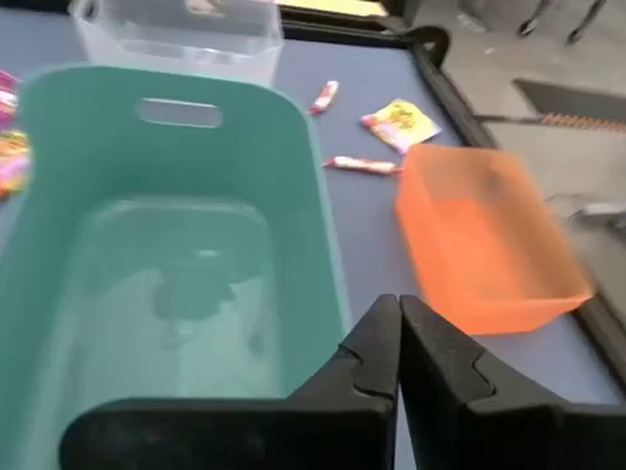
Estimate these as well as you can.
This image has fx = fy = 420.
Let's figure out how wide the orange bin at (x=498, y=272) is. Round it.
about 14 centimeters

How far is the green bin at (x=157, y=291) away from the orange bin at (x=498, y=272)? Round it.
about 31 centimeters

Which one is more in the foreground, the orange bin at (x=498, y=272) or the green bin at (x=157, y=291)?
the green bin

